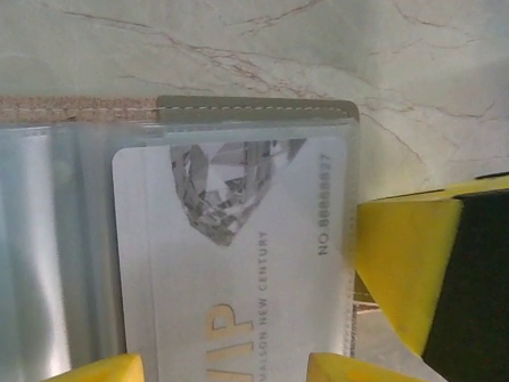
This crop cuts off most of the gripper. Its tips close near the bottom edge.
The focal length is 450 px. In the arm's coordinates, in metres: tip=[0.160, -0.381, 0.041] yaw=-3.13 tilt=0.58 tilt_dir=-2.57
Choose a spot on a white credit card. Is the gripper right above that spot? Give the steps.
White credit card: at (230, 275)
Where the gripper would land: (200, 354)
Offset right in the picture ≈ 0.007 m
Offset up in the picture ≈ 0.018 m
Picture right, in the arm's axes = (cos(yaw), sin(yaw)) = (cos(-3.13), sin(-3.13)) = (-1.000, -0.012)
Picture up, in the arm's axes = (-sin(yaw), cos(yaw)) = (0.012, -1.000)
Move = offset right · picture right + offset up · picture up = 0.007 · (-1.000, -0.012) + 0.018 · (0.012, -1.000) = (-0.007, -0.018) m
Target = tip + move = (0.160, -0.381) + (-0.007, -0.018) = (0.153, -0.399) m
Length of the move = √((-0.007)² + (-0.018)²) = 0.019 m
Lined up (within 0.02 m)? 0.019 < 0.02, so yes
